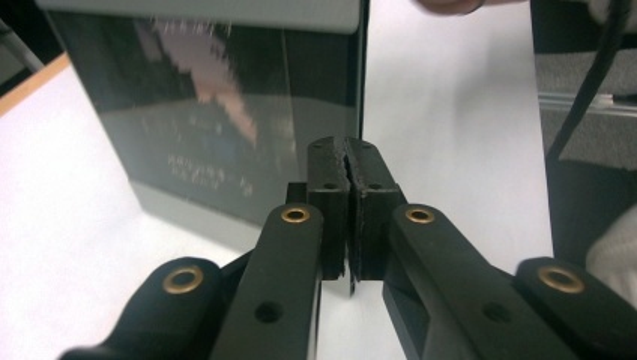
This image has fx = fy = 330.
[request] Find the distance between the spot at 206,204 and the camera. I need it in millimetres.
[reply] Around 203 mm.
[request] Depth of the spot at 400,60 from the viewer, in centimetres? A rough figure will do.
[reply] Looks like 30 cm.
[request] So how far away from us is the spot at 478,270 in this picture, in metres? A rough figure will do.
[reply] About 0.06 m from the camera.
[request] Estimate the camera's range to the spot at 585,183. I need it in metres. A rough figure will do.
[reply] I'd estimate 0.24 m.
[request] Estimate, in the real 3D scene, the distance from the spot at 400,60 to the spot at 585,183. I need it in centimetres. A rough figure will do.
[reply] Roughly 18 cm.
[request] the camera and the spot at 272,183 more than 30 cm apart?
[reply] No.
